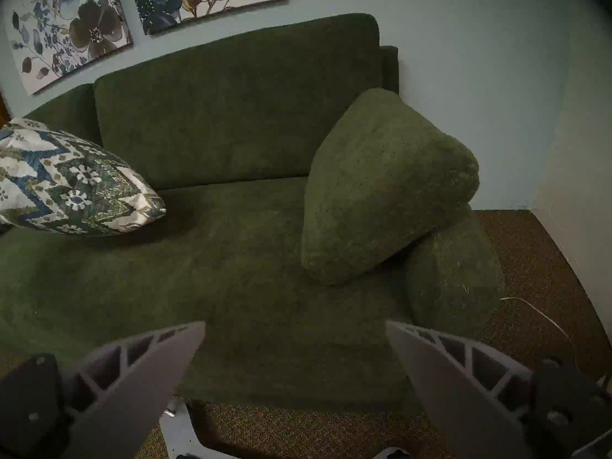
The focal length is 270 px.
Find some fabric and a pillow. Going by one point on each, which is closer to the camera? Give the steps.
Fabric: pixel (242, 107), depth ≈ 76.4 cm
Pillow: pixel (388, 177), depth ≈ 33.8 cm
Comparison: 33.8 < 76.4
Closer to the camera: pillow
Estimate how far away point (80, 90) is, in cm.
84.7
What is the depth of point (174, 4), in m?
0.856
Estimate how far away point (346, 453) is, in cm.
70.7
